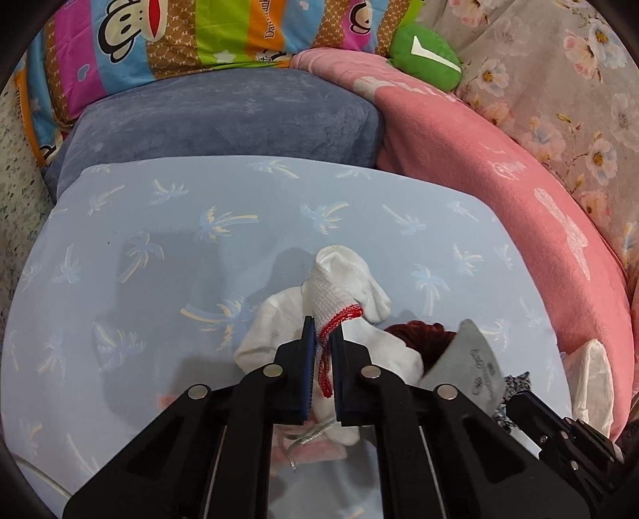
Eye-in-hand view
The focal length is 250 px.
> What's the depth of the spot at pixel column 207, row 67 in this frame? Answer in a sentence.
The image puts the spot at pixel column 207, row 67 at a depth of 0.475 m.
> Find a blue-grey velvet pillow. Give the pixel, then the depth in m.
column 223, row 115, 0.337 m
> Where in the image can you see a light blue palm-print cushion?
column 200, row 255
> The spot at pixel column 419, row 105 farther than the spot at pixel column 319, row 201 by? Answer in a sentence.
Seen from the camera, the spot at pixel column 419, row 105 lies further off than the spot at pixel column 319, row 201 by about 0.218 m.
